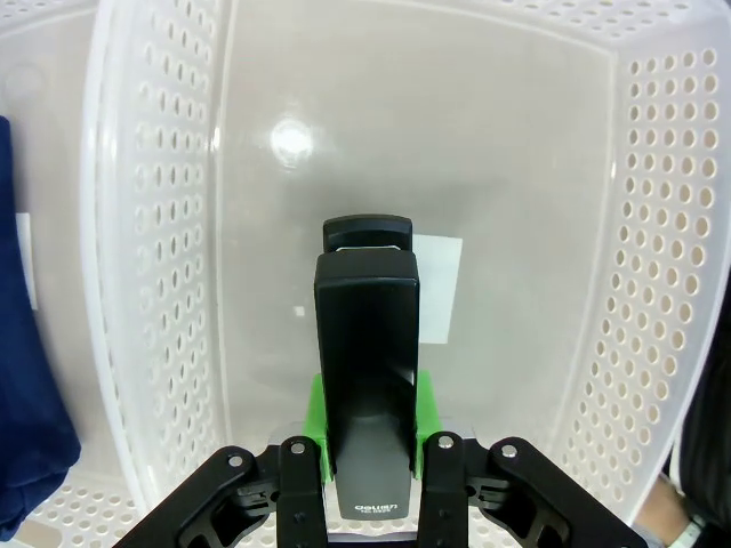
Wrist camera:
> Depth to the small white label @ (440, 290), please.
18.4cm.
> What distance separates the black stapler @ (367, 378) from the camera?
10.9cm.
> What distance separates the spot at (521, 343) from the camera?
19.6cm.
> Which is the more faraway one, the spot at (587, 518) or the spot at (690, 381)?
The spot at (690, 381).
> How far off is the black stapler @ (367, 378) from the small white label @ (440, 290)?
8.5cm.
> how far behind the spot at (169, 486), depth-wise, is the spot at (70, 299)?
3.5cm.
